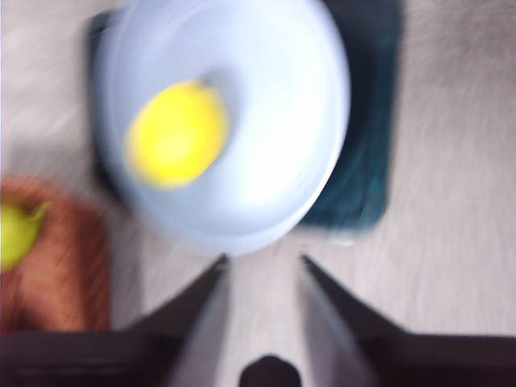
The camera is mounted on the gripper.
What move in the plane at right angles to the fingers makes the tool tip face the plate at (290, 121) head-on? Round it.
Answer: 2 centimetres to the right / 3 centimetres up
how far till the fingertips are even with the plate at (290, 121)
Round it.
Answer: roughly 14 centimetres
